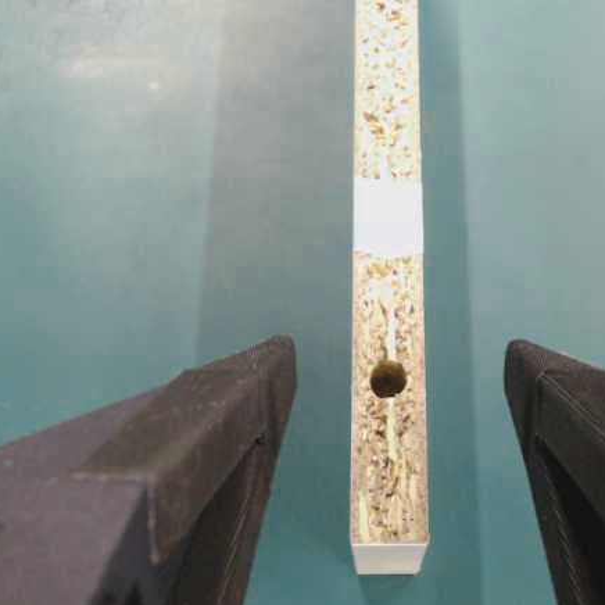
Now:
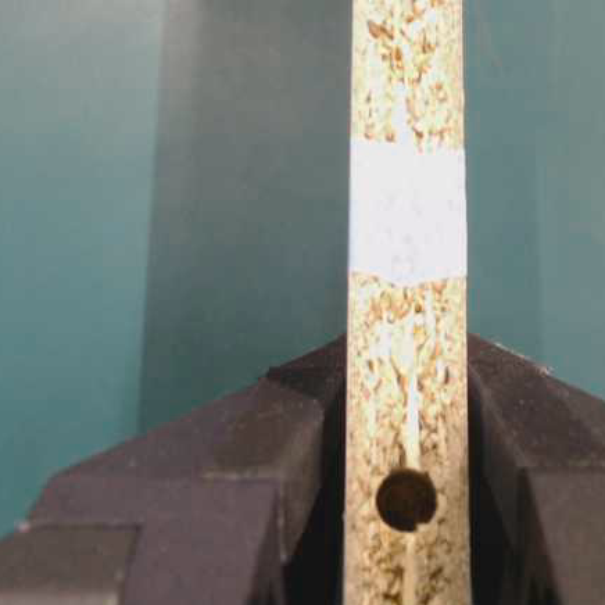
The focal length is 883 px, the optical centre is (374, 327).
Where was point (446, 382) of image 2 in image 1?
[411, 312]
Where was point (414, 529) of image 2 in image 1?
[393, 395]
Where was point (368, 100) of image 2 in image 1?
[364, 156]
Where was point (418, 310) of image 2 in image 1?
[394, 272]
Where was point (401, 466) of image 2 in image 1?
[385, 360]
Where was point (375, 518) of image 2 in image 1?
[369, 389]
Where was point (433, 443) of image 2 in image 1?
[404, 347]
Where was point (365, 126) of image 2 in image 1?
[362, 170]
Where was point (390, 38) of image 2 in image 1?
[377, 121]
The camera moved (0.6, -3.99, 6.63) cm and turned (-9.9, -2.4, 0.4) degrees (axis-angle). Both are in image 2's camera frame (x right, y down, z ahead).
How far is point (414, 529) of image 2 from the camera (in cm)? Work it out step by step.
In image 1: (393, 395)
Lens distortion: small
Corrected for the turn = (393, 395) rotated by (9.9, 2.4, -0.4) degrees = (430, 242)
Disparity in y = 242 − 529 = -287 px
Pixels from centre = 242 − 327 = -85 px
Depth = (focal length × move down − pixels from centre × move ahead) ÷ disparity = (883 × (-3.99) − (-85) × 6.63) ÷ (-287) = (-3523.17 − (-563.55)) ÷ (-287) = -2959.62 ÷ (-287) = 10.3 cm
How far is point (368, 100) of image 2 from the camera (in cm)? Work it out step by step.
In image 1: (364, 156)
Lens distortion: small
Corrected for the turn = (364, 156) rotated by (9.9, 2.4, -0.4) degrees = (400, -10)
Disparity in y = -10 − 100 = -110 px
Pixels from centre = -10 − 327 = -337 px
Depth = (focal length × move down − pixels from centre × move ahead) ÷ disparity = (883 × (-3.99) − (-337) × 6.63) ÷ (-110) = (-3523.17 − (-2234.31)) ÷ (-110) = -1288.86 ÷ (-110) = 11.7 cm
